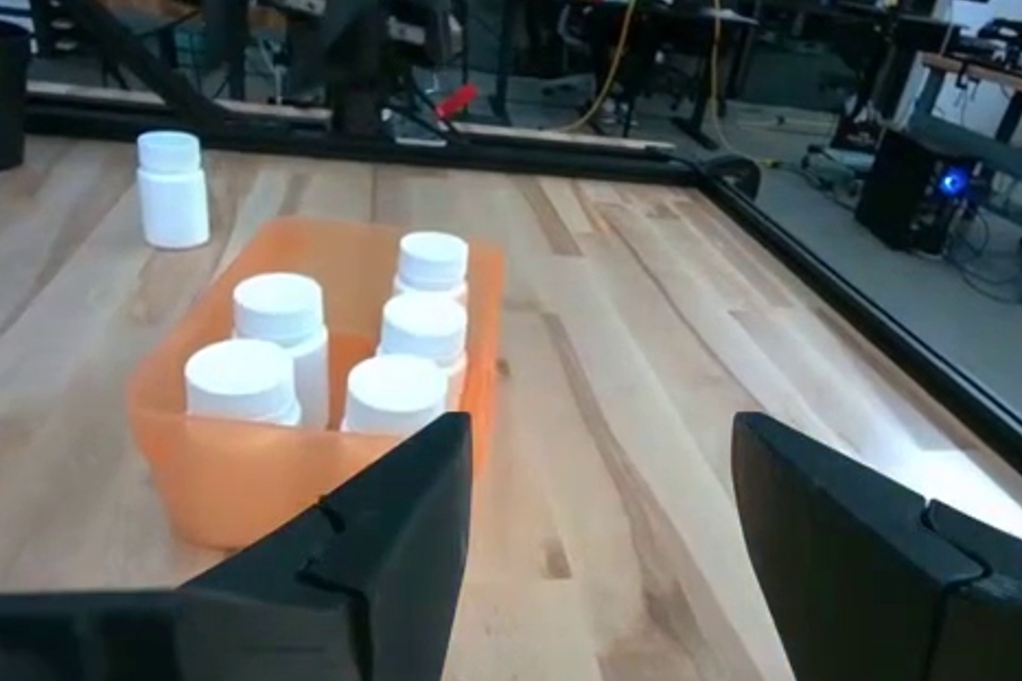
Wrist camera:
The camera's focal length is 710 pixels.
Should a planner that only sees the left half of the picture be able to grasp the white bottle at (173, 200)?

yes

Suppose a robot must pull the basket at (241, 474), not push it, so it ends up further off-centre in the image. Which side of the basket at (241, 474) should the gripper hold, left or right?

left

